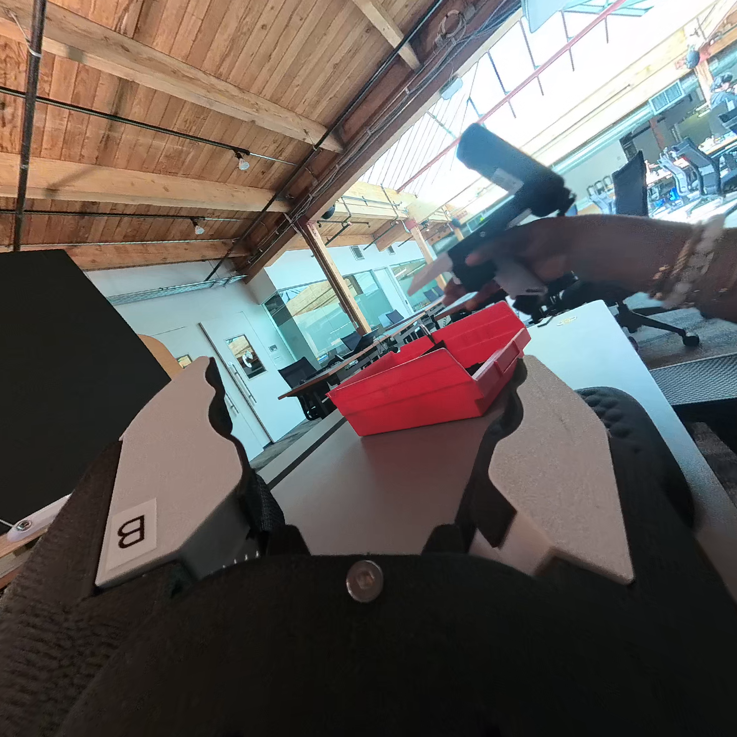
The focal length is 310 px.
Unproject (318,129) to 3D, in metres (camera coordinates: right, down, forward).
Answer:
(-0.618, -2.973, 3.847)

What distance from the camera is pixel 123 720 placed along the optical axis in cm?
3.7

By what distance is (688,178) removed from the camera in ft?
12.13

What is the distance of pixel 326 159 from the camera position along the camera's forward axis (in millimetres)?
4438

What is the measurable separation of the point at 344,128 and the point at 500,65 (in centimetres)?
232.7

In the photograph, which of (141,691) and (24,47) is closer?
(141,691)

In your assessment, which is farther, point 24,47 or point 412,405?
point 24,47

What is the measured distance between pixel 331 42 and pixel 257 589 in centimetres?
431.0

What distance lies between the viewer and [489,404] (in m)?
0.40

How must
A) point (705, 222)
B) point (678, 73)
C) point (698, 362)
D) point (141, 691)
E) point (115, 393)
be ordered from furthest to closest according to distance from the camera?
point (678, 73), point (115, 393), point (698, 362), point (705, 222), point (141, 691)

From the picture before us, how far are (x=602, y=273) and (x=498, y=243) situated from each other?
96 millimetres

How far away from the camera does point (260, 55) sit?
2.73m

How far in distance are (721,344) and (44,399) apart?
242.1 centimetres

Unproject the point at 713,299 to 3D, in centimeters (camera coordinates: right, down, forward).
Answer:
(27.7, -5.6, 24.9)

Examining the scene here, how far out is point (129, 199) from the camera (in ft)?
10.04

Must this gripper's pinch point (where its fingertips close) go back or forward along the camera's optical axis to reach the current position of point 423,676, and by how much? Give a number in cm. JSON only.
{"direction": "back", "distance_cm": 10.3}

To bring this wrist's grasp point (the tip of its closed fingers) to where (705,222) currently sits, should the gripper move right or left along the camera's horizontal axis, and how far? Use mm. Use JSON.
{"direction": "right", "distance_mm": 266}

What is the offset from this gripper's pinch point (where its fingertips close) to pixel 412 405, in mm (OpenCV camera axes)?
(63, 62, 299)

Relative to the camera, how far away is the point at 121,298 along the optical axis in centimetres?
418.7

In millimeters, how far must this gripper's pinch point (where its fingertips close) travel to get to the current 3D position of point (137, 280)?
5663

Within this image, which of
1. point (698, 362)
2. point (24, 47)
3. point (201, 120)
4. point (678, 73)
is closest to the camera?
point (698, 362)

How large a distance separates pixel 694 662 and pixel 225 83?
4013mm

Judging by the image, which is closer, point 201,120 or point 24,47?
point 24,47

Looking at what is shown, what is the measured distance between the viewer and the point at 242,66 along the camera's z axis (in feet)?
8.97

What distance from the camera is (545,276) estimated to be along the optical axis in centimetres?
31.6

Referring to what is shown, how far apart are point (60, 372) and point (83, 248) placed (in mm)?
4585

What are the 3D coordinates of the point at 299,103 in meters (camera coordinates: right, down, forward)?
(-0.771, -2.950, 3.442)
